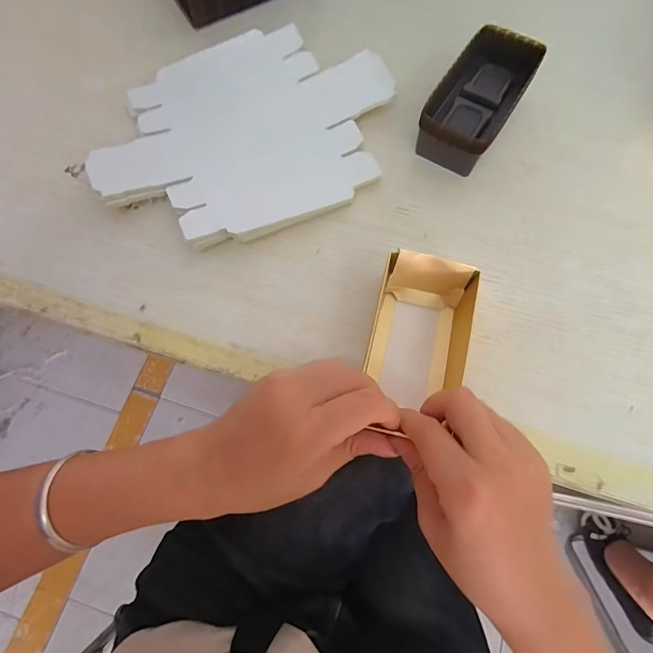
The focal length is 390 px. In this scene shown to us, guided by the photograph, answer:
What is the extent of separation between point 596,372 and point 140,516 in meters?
0.30

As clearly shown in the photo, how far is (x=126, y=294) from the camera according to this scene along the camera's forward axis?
0.28m

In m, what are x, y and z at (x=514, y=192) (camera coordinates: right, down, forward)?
(0.148, -0.106, 0.305)

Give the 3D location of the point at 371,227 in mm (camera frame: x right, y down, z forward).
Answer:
(34, -75, 293)

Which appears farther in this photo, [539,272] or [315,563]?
[315,563]

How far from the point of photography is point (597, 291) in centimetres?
27.8

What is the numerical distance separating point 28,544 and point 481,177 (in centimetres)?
39.3

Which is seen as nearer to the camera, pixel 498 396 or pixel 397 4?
pixel 498 396

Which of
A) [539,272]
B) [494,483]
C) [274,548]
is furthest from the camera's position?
[274,548]

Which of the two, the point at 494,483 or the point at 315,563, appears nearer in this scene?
the point at 494,483

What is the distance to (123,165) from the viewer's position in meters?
0.30

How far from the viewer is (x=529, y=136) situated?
32.1 cm

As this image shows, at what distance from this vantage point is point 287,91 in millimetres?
325

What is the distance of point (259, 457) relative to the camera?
19.0cm

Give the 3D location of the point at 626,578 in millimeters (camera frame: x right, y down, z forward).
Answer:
(589, 495, 758)

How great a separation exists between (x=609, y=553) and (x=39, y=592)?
121.6cm

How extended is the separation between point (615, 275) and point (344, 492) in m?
0.28

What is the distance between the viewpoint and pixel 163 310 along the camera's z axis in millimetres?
272

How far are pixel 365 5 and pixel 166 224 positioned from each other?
29.4 centimetres

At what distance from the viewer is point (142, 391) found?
0.99m

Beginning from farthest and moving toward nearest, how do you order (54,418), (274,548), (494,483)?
(54,418), (274,548), (494,483)

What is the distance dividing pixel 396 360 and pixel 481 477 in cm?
9.8

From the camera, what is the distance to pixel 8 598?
82.9 cm
